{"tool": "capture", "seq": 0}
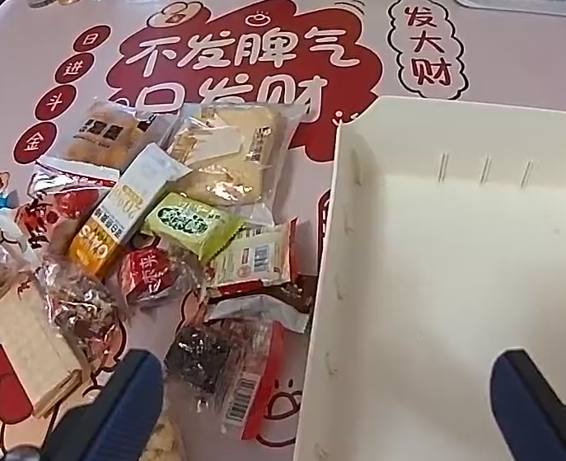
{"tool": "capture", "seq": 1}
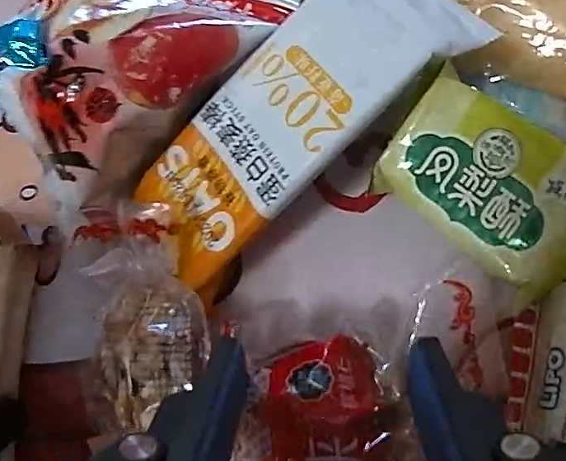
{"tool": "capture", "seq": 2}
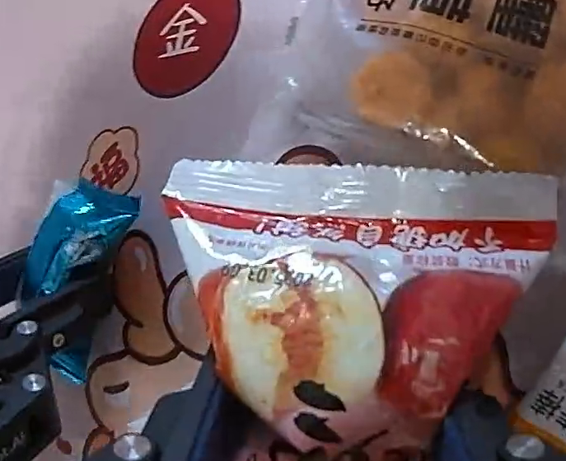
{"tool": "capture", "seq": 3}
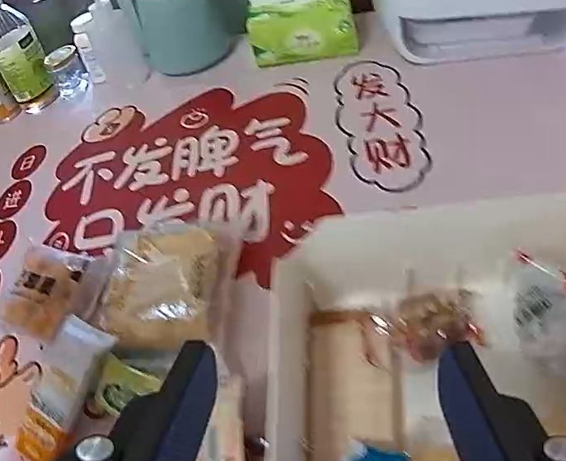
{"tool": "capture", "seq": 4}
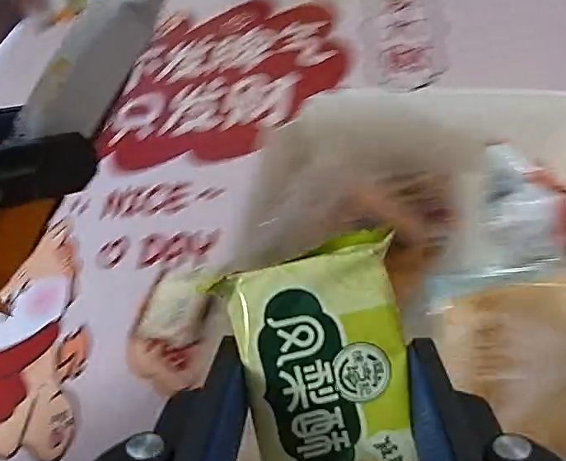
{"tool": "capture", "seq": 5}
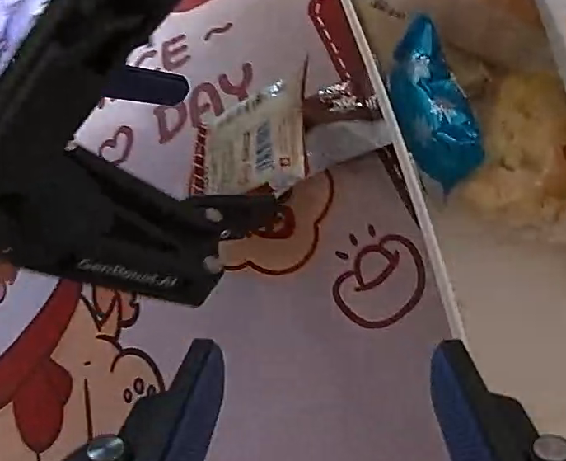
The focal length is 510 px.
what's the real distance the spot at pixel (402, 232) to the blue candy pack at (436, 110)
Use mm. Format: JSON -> {"answer_mm": 62}
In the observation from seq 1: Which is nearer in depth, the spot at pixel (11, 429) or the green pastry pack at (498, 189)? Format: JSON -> {"answer": "green pastry pack at (498, 189)"}
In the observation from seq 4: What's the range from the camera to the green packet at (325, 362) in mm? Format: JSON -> {"answer_mm": 113}
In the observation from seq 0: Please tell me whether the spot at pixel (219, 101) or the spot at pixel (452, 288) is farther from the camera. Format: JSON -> {"answer": "spot at pixel (219, 101)"}
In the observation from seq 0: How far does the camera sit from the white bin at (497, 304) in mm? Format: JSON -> {"answer_mm": 349}
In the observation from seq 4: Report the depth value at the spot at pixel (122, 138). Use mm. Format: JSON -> {"answer_mm": 534}
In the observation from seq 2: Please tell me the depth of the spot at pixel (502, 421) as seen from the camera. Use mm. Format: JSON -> {"answer_mm": 86}
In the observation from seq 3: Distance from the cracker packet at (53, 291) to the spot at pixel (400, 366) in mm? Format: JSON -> {"answer_mm": 283}
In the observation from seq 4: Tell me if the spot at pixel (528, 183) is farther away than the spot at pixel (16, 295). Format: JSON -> {"answer": false}
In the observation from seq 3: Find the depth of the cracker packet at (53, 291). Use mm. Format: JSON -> {"answer_mm": 390}
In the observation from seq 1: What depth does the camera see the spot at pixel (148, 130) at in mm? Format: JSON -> {"answer_mm": 149}
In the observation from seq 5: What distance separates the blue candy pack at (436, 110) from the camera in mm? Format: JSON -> {"answer_mm": 201}
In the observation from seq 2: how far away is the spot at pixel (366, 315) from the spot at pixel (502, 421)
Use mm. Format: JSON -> {"answer_mm": 35}
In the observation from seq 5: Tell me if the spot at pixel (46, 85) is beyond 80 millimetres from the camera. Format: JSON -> {"answer": true}
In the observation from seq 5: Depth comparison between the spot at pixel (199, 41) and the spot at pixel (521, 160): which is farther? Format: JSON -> {"answer": "spot at pixel (199, 41)"}
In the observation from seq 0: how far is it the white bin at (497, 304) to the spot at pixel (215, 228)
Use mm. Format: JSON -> {"answer_mm": 219}
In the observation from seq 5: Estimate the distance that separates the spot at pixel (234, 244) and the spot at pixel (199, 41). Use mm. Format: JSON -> {"answer_mm": 154}
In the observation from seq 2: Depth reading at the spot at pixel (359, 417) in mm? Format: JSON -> {"answer_mm": 93}
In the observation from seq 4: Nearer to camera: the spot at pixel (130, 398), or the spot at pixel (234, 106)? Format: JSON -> {"answer": "spot at pixel (130, 398)"}
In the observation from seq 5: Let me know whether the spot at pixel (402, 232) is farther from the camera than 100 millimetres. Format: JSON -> {"answer": true}
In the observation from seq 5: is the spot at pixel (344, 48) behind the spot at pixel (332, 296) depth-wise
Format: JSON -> {"answer": true}
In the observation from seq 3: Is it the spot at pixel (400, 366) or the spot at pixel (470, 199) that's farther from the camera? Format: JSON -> {"answer": "spot at pixel (470, 199)"}
